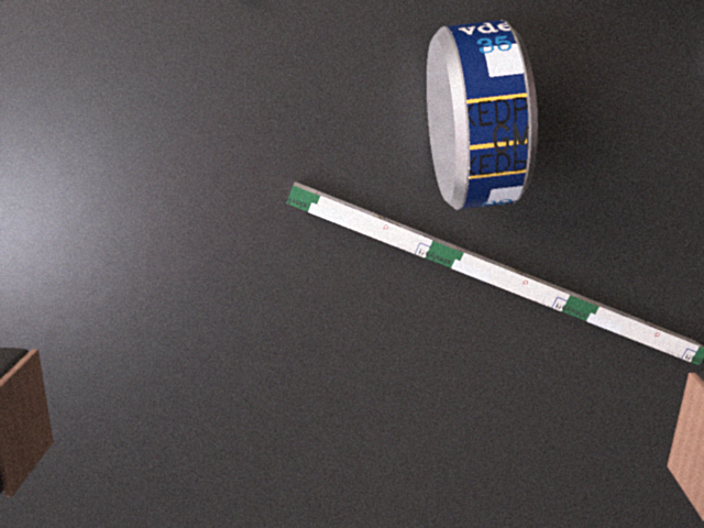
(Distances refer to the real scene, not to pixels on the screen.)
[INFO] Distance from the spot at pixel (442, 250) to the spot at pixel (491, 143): 4 in
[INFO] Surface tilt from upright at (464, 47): 43°
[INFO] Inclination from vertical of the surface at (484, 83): 70°
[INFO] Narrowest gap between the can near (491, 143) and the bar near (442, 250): 1 in
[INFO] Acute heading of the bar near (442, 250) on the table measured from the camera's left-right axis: 22°
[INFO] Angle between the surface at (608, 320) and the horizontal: 0°
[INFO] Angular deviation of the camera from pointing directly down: 14°
